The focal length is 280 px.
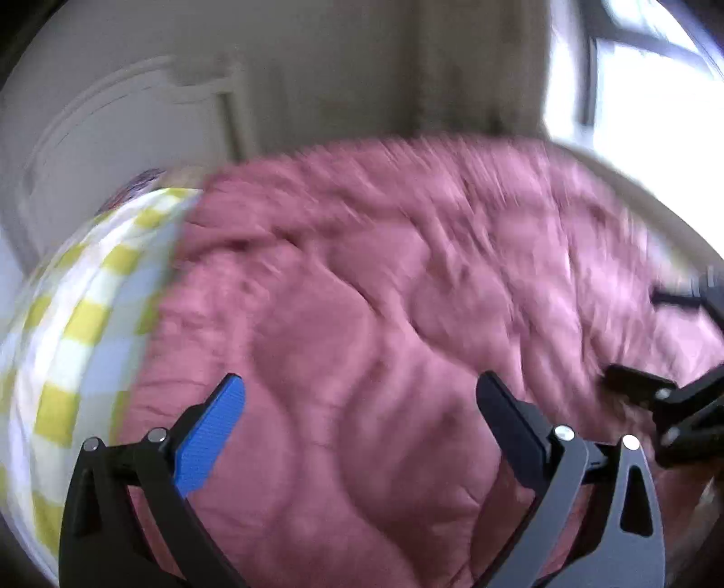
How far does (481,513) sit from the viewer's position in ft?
0.256

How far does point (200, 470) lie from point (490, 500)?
0.106 m

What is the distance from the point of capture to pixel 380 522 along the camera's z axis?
0.080 metres

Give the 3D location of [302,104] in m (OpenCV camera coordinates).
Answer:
(-0.243, -0.809, 0.948)

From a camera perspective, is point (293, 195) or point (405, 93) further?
point (405, 93)

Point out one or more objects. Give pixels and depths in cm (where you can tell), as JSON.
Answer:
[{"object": "large pink quilted comforter", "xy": [385, 294], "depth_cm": 16.5}, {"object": "yellow-and-white checked sheet", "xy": [82, 326]}, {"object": "pale wardrobe door", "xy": [136, 136]}]

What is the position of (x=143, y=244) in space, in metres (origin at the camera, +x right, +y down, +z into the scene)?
(-0.308, -0.075, 0.304)

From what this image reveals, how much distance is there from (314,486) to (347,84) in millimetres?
1298

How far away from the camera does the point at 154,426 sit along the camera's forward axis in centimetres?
11.1

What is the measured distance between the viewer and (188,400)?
0.122m

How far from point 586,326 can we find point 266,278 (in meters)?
0.211

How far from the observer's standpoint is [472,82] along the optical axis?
0.691 meters

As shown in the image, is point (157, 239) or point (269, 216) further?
point (157, 239)

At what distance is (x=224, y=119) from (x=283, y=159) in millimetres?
926

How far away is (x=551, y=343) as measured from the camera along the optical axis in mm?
126

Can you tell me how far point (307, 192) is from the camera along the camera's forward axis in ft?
0.782

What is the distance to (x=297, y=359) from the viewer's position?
13.8cm

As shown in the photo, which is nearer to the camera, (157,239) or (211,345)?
(211,345)
